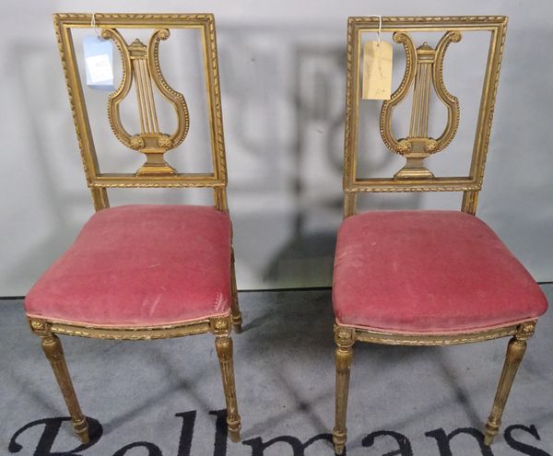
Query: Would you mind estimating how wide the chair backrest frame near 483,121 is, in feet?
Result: 1 ft
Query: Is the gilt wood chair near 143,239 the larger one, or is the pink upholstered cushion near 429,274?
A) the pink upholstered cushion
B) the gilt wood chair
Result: B
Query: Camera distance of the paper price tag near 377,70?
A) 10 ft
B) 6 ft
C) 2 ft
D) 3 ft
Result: B
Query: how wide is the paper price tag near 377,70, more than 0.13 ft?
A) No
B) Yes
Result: B
